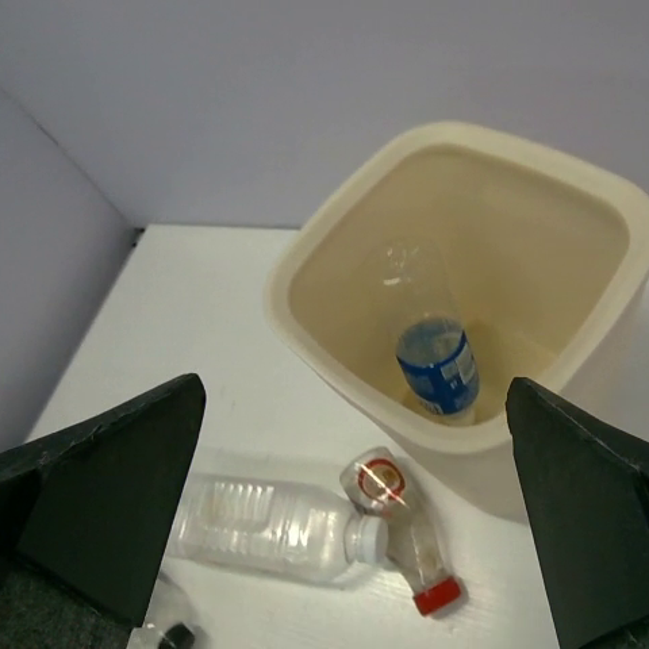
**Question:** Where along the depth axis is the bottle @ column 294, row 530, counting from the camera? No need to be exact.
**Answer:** 47 centimeters

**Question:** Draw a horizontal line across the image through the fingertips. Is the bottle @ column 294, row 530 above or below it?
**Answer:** below

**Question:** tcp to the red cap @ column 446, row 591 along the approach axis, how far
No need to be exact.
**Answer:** 3 centimeters

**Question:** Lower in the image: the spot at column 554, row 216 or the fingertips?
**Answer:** the fingertips

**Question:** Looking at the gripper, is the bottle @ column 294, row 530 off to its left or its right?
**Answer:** left

